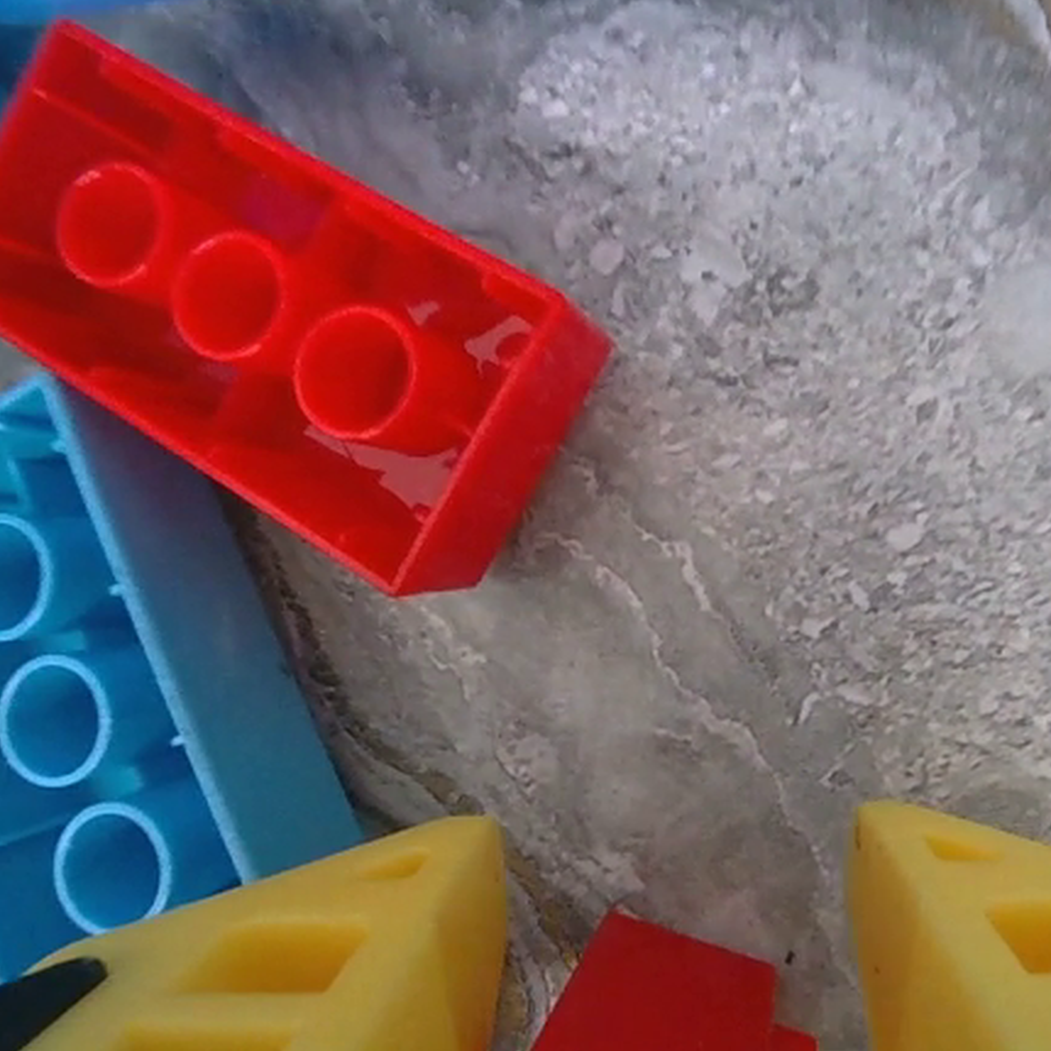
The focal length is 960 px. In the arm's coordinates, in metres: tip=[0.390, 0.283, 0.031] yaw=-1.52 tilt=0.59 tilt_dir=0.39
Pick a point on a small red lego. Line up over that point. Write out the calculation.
Small red lego: pixel (663, 1020)
Spot straight below the gripper: (697, 830)
Offset right in the image ≈ -0.002 m
Offset up in the image ≈ -0.014 m
Image right, in the arm's axes = (cos(yaw), sin(yaw)) = (cos(-1.52), sin(-1.52)) = (0.051, -0.999)
Image up, in the arm's axes = (-sin(yaw), cos(yaw)) = (0.999, 0.051)
Move = offset right * image right + offset up * image up = -0.002 * (0.051, -0.999) + (-0.014) * (0.999, 0.051) = (-0.014, 0.001) m
Target = tip + move = (0.390, 0.283) + (-0.014, 0.001) = (0.376, 0.284) m
Distance to move = sqrt((-0.014)^2 + 0.001^2) = 0.014 m
Lined up before the move (within 0.02 m)? 0.014 < 0.02, so yes
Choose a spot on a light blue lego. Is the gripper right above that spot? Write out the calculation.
Light blue lego: pixel (101, 690)
Spot straight below the gripper: (697, 830)
Offset right in the image ≈ -0.055 m
Offset up in the image ≈ 0.017 m
Image right, in the arm's axes = (cos(yaw), sin(yaw)) = (cos(-1.52), sin(-1.52)) = (0.051, -0.999)
Image up, in the arm's axes = (-sin(yaw), cos(yaw)) = (0.999, 0.051)
Move = offset right * image right + offset up * image up = -0.055 * (0.051, -0.999) + 0.017 * (0.999, 0.051) = (0.014, 0.056) m
Target = tip + move = (0.390, 0.283) + (0.014, 0.056) = (0.404, 0.339) m
Distance to move = sqrt(0.014^2 + 0.056^2) = 0.058 m
Lined up (within 0.02 m)? 0.058 >= 0.02, so no
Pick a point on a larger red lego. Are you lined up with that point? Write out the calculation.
Larger red lego: pixel (248, 311)
Spot straight below the gripper: (697, 830)
Offset right in the image ≈ -0.040 m
Offset up in the image ≈ 0.055 m
Image right, in the arm's axes = (cos(yaw), sin(yaw)) = (cos(-1.52), sin(-1.52)) = (0.051, -0.999)
Image up, in the arm's axes = (-sin(yaw), cos(yaw)) = (0.999, 0.051)
Move = offset right * image right + offset up * image up = -0.040 * (0.051, -0.999) + 0.055 * (0.999, 0.051) = (0.053, 0.043) m
Target = tip + move = (0.390, 0.283) + (0.053, 0.043) = (0.443, 0.326) m
Distance to move = sqrt(0.053^2 + 0.043^2) = 0.068 m
Lined up (within 0.02 m)? 0.068 >= 0.02, so no
